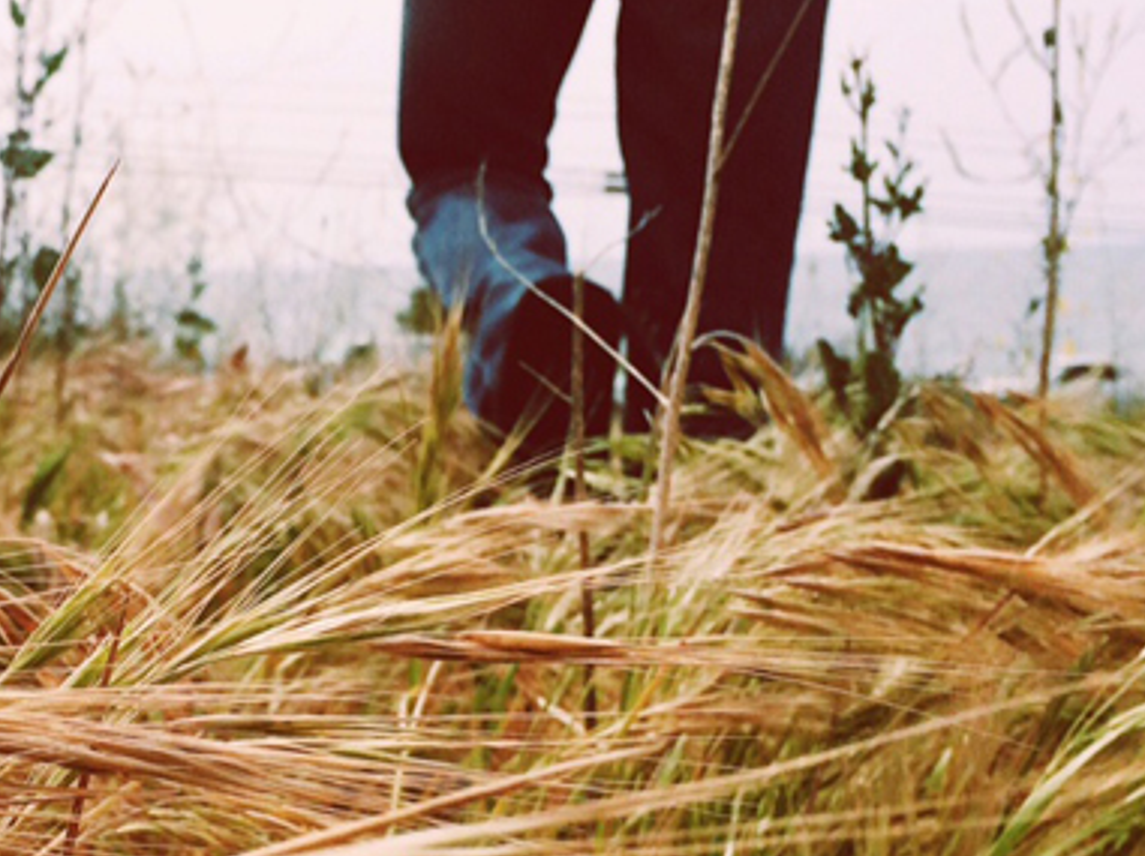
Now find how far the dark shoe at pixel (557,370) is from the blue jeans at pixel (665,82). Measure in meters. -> 0.31
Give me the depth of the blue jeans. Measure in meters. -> 3.19
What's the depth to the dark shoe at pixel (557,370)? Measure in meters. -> 3.17
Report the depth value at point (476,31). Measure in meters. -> 3.26
